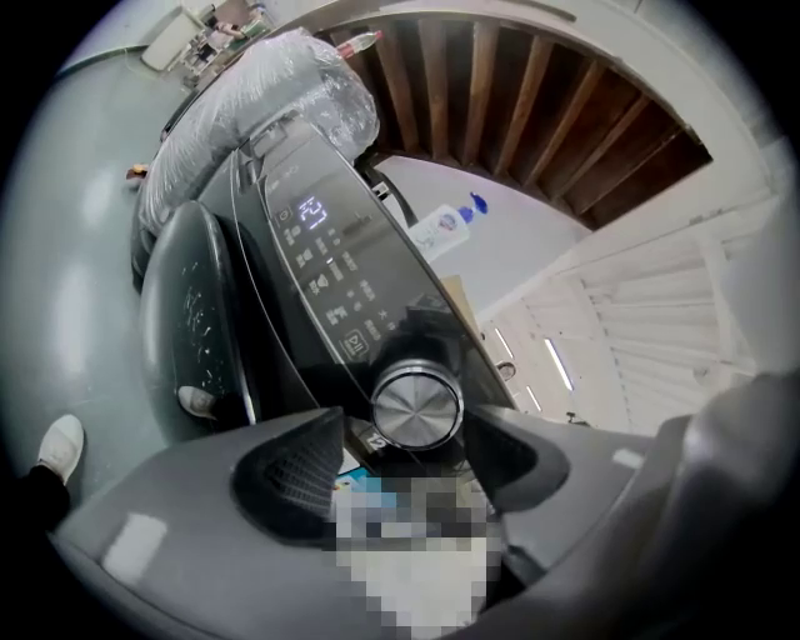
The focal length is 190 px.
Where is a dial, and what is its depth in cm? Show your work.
Position in the image: (416, 406)
Edge pixels: (371, 405), (463, 405)
Size in the image = 463 - 371 = 92 px
Real size ≈ 6.2 cm
Distance = focal length * real size / size in the image = 190 * 6.2 / 92 = 12.8 cm
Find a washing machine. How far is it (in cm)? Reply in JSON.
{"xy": [329, 270], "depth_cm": 13.7}
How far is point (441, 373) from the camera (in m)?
0.123
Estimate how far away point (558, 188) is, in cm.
112.2
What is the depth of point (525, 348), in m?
3.536
